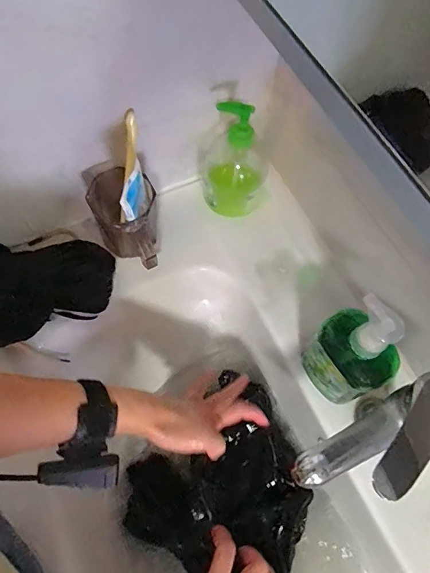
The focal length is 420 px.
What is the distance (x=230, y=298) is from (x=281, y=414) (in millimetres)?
174

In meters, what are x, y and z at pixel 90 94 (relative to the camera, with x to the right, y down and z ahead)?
(-0.125, -0.193, 0.425)

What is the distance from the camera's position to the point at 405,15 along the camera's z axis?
1.771ft

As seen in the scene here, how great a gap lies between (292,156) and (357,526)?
475 mm

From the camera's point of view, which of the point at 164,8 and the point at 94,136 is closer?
the point at 164,8

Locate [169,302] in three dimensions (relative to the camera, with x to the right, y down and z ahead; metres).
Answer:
(-0.063, 0.023, 0.588)

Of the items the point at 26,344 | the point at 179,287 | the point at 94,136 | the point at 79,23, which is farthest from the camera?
the point at 179,287

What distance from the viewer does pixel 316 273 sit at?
553 millimetres

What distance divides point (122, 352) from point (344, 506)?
0.350 m

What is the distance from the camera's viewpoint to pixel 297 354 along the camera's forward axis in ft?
1.722

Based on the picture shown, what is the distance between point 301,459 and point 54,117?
0.407 metres

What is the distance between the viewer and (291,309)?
1.790 ft

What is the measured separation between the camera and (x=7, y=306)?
0.482m

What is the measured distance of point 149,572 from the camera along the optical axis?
1.531 ft

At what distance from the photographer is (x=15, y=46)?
35.0cm

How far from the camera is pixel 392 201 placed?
20.03 inches

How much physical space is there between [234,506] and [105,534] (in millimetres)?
147

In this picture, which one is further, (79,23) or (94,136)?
(94,136)

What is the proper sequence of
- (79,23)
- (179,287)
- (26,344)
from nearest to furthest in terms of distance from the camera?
(79,23) → (26,344) → (179,287)

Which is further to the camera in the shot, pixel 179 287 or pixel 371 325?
pixel 179 287

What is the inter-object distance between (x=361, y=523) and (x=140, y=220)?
0.455 meters

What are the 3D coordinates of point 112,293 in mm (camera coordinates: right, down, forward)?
(-135, 9, 557)

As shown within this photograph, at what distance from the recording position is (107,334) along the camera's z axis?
572 millimetres
